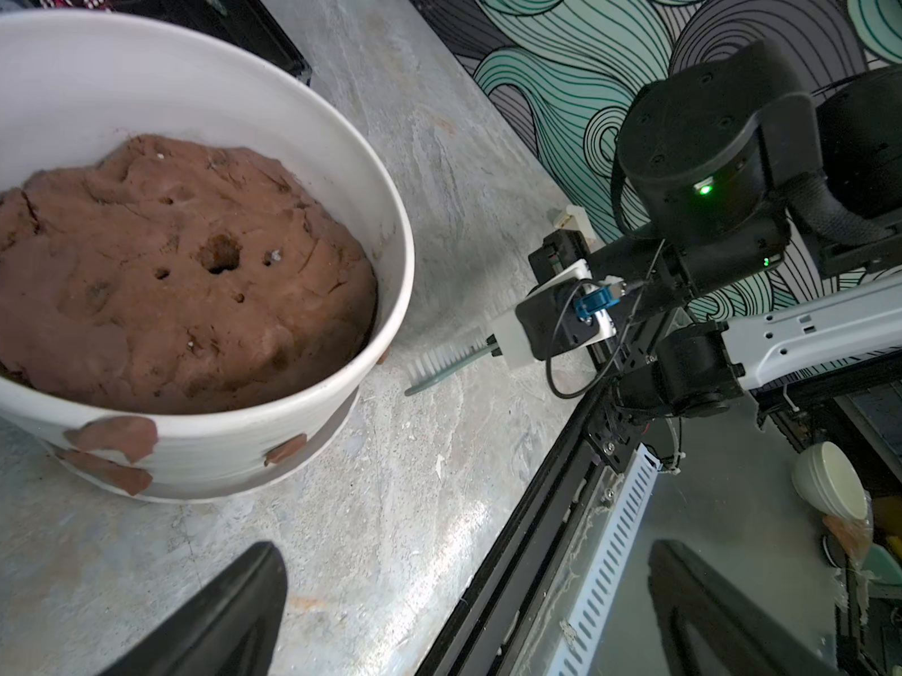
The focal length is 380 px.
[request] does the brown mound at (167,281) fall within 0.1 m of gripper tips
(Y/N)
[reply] N
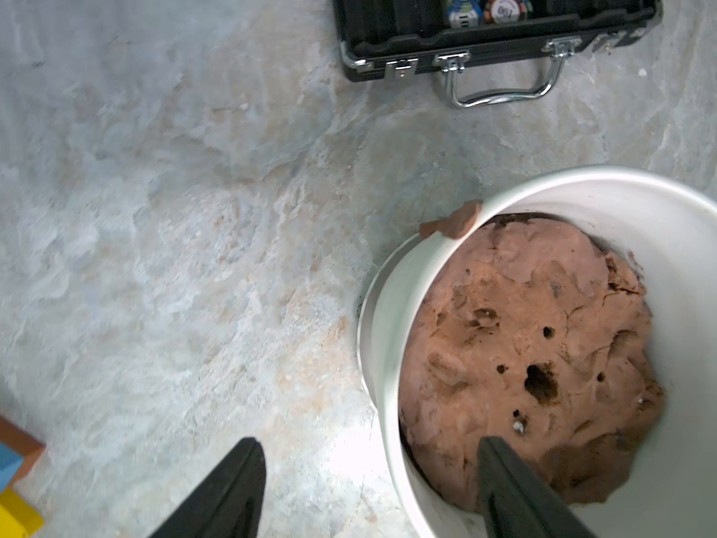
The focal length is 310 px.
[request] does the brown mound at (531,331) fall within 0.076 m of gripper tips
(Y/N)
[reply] N
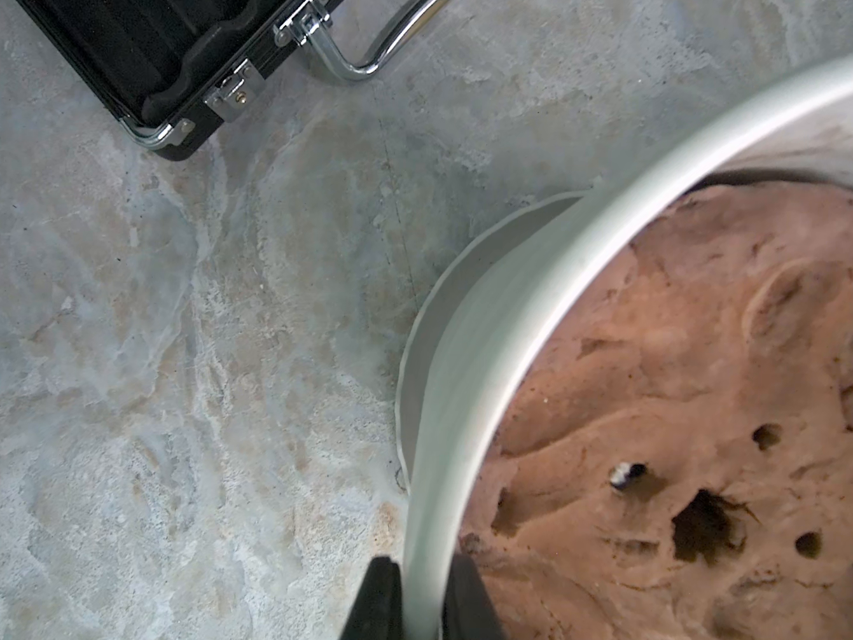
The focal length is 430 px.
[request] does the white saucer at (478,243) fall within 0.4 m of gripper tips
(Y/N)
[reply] Y
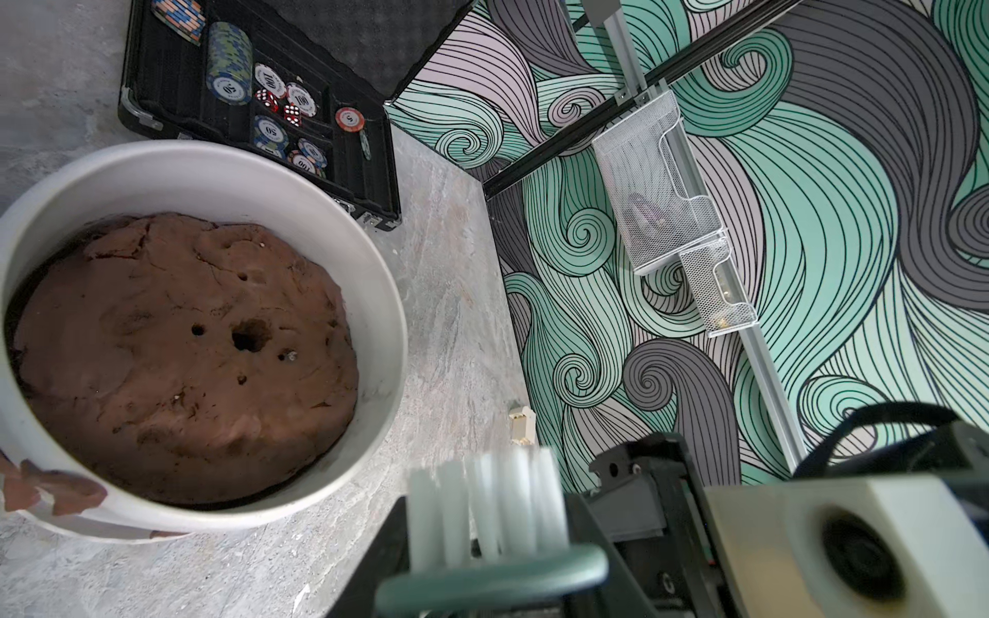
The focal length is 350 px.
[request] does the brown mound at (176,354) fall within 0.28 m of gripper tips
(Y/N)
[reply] Y
